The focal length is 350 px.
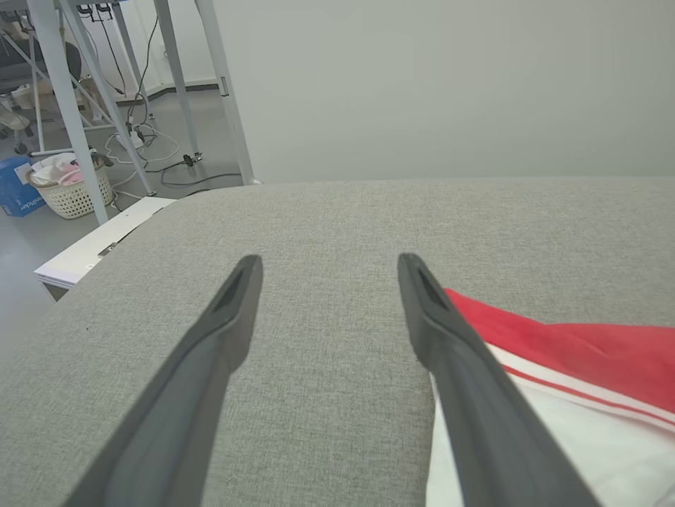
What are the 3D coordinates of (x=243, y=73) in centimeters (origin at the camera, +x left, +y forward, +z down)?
(17.2, 60.8, -33.2)

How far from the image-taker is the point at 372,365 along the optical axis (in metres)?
0.222

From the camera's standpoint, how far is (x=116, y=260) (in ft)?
1.198

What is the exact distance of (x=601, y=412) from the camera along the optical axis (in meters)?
0.180

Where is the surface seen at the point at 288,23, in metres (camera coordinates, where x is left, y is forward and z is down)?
(0.079, 0.542, -0.379)

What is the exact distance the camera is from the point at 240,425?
0.202 meters

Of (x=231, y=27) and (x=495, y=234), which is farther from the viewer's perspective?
(x=231, y=27)

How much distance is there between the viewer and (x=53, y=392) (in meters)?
0.229

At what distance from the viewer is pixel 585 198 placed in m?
0.359

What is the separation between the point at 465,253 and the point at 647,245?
0.474 ft

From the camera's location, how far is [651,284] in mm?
250

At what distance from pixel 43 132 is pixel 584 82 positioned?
284.9 centimetres

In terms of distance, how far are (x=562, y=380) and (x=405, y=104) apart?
1.689ft

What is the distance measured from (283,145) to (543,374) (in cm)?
60.9

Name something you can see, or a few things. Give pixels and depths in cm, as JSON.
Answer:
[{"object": "sleeve", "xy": [569, 436], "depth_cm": 17.3}, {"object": "basket", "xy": [78, 204], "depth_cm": 120.2}]

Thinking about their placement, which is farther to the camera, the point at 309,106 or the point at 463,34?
the point at 309,106

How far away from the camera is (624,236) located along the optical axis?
0.970 ft

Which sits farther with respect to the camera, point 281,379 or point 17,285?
point 17,285
